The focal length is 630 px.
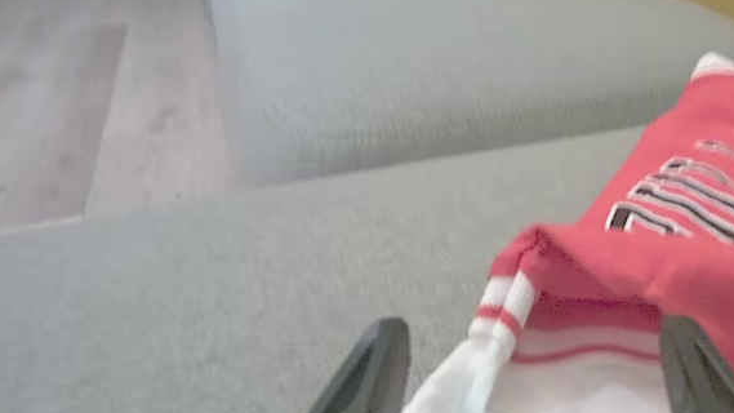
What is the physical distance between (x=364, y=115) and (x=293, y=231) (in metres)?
0.234

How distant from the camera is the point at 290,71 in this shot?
0.592 meters

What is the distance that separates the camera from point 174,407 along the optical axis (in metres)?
0.199

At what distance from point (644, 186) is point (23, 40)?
2124mm

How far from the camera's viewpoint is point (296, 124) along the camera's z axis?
1.729 feet

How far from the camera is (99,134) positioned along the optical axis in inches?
55.67

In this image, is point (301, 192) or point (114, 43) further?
point (114, 43)

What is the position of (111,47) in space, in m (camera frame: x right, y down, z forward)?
(-0.656, -0.413, 1.953)

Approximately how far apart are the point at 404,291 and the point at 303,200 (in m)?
0.104

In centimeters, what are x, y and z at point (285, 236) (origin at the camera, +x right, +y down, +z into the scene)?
(-3.3, 1.4, 28.8)

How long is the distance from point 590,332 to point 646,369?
2.1 cm

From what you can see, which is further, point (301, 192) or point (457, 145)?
point (457, 145)

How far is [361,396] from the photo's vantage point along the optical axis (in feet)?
0.264

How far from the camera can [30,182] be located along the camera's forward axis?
124.9cm

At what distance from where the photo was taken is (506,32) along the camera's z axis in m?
0.592

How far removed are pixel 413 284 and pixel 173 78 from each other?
1.546 meters

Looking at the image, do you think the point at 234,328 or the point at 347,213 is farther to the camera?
the point at 347,213

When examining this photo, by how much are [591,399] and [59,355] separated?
0.174 metres

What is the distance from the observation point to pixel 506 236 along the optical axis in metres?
0.260

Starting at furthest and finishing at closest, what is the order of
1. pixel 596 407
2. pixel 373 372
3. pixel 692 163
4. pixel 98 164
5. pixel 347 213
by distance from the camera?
pixel 98 164, pixel 347 213, pixel 692 163, pixel 596 407, pixel 373 372

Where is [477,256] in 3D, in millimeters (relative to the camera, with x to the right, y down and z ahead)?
(43, 19, 249)

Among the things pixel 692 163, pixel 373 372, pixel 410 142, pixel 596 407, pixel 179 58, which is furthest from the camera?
pixel 179 58

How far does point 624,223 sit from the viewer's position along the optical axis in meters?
0.224
